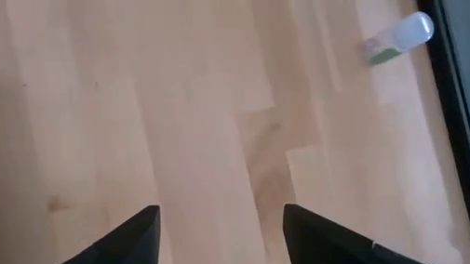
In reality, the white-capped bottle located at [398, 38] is 3.2 centimetres wide.
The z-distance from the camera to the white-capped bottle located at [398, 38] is 31.8 centimetres.
